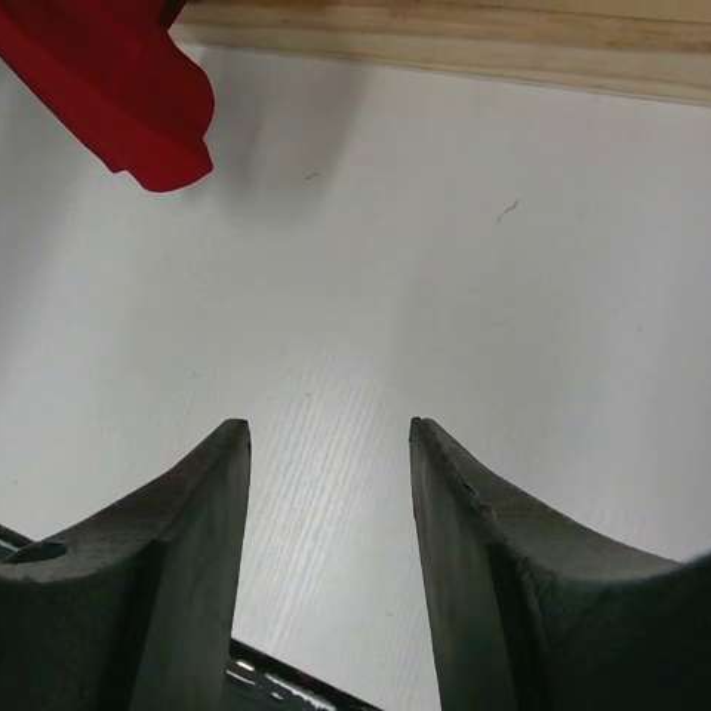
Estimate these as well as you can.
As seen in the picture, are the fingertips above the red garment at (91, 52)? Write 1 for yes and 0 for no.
0
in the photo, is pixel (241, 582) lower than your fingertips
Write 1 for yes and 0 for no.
1
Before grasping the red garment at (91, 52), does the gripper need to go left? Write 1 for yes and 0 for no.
1
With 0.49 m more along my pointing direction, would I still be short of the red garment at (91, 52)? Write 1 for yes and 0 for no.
0
